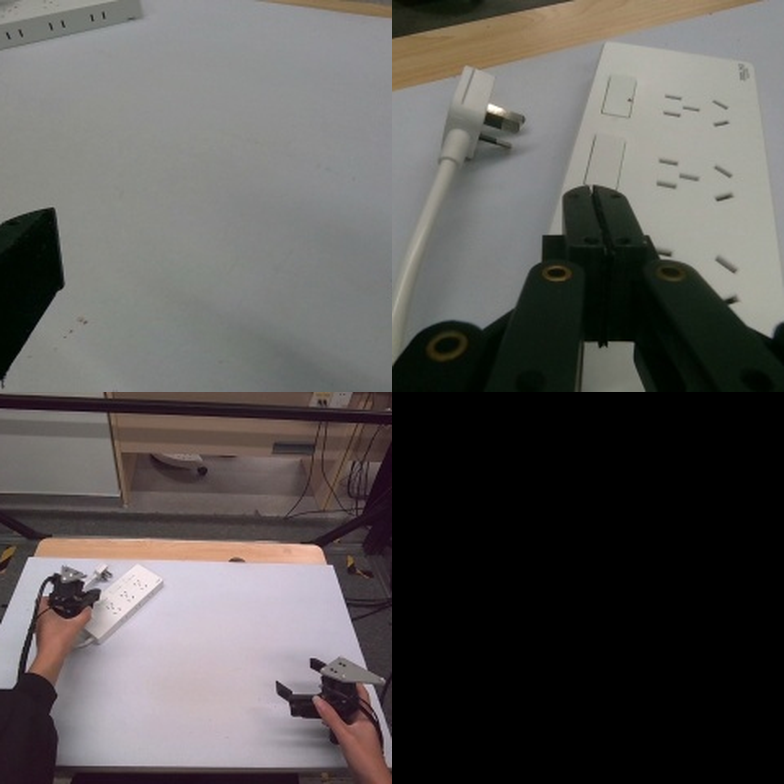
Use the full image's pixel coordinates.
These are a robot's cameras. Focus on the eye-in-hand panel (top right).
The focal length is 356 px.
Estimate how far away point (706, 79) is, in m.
0.187
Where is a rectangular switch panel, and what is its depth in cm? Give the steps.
Location: (603, 159)
Opposite edges: (590, 158), (620, 164)
Apparent size = √((620 − 590)² + (164 − 158)²) = 31 px
Physical size ≈ 1.3 cm
Depth = focal length × physical size ÷ apparent size = 356 × 1.3 ÷ 31 = 14.9 cm
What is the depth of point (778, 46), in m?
0.249
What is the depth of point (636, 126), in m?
0.166
